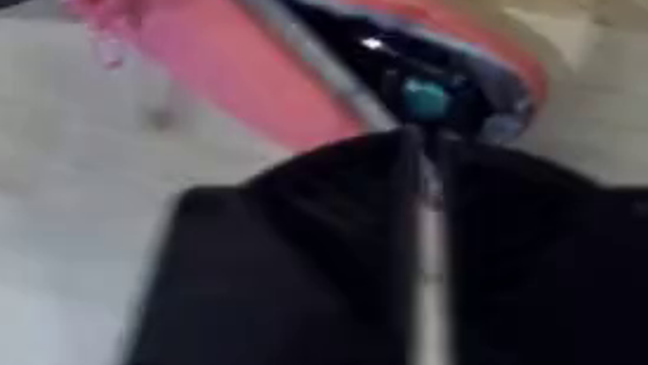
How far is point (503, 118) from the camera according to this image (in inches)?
13.74

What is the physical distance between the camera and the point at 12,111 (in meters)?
0.440

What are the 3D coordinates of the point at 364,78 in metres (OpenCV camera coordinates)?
(0.017, -0.043, 0.353)

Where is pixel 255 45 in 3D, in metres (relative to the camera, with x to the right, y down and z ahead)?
(-0.027, -0.054, 0.342)

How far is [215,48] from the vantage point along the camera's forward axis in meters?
0.351

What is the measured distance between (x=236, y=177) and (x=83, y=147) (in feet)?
0.254

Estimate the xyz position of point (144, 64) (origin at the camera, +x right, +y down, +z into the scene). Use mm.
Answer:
(-86, -57, 423)

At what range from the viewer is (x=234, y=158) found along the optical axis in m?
0.423

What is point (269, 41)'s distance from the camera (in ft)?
1.114

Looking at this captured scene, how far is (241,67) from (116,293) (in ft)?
0.504

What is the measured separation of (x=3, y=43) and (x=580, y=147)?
283 millimetres

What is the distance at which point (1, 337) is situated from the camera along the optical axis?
0.461 meters

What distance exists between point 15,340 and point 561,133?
0.288 meters

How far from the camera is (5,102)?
44.0 centimetres

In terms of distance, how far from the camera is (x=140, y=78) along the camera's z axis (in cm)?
42.5

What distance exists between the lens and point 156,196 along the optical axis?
0.433m
